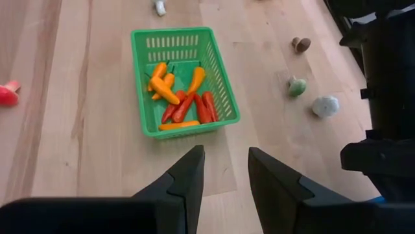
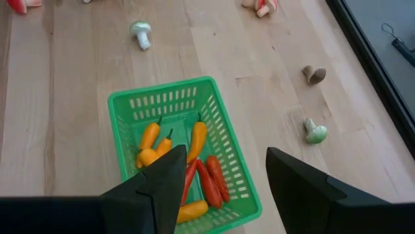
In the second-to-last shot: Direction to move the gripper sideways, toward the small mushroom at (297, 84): right.
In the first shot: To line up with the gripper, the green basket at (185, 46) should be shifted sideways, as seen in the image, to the right.
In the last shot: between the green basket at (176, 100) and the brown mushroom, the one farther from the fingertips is the brown mushroom.
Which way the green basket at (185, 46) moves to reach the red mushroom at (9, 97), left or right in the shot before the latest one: left.
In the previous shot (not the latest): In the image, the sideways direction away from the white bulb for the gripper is left.
